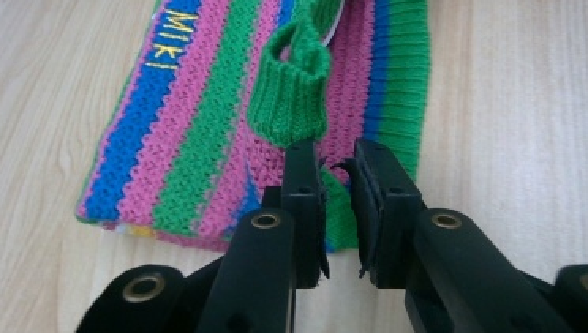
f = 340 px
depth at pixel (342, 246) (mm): 114
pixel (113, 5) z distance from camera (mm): 231
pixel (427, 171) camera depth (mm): 125
